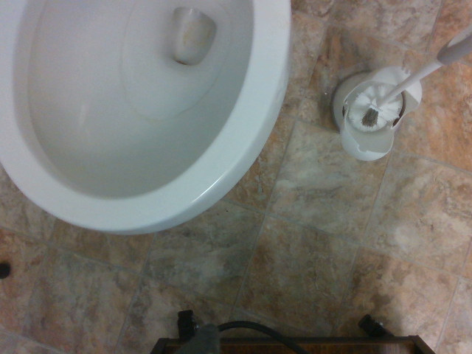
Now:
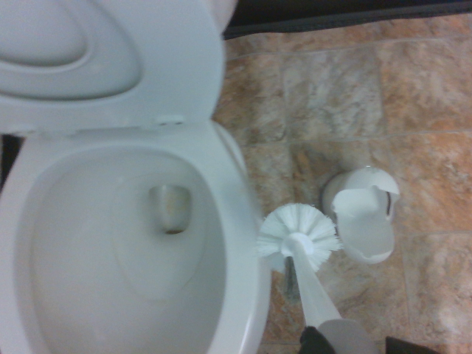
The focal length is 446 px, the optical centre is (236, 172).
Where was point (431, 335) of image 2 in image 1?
[381, 245]
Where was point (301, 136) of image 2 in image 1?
[344, 20]
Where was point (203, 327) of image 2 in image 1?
[191, 151]
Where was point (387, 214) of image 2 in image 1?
[393, 125]
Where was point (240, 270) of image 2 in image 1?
[253, 102]
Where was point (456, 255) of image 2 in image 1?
[435, 186]
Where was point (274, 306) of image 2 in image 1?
[252, 171]
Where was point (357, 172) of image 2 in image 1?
[389, 67]
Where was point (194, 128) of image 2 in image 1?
out of view
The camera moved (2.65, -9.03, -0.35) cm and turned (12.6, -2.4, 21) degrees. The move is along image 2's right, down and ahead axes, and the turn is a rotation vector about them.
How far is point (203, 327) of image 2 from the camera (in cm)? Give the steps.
In image 1: (191, 151)
Lens distortion: small
Without the rotation = (191, 151) rotated by (-12.6, 2.4, -21) degrees = (222, 262)
Shift in y = 262 - 327 = -65 px
Pixels from centre = 262 - 172 = 90 px
Depth = (focal length · move down - pixels from centre · move ahead) / shift = (446 · (-9.03) - 90 · (-0.35)) / (-65) = (-4027.38 - (-31.5)) / (-65) = -3995.88 / (-65) = 61.5 cm
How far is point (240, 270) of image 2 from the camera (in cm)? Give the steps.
In image 1: (253, 102)
Lens distortion: small
Without the rotation = (253, 102) rotated by (-12.6, 2.4, -21) degrees = (263, 194)
Shift in y = 194 - 270 = -76 px
Pixels from centre = 194 - 172 = 22 px
Depth = (focal length · move down - pixels from centre · move ahead) / shift = (446 · (-9.03) - 22 · (-0.35)) / (-76) = (-4027.38 - (-7.7)) / (-76) = -4019.68 / (-76) = 52.9 cm
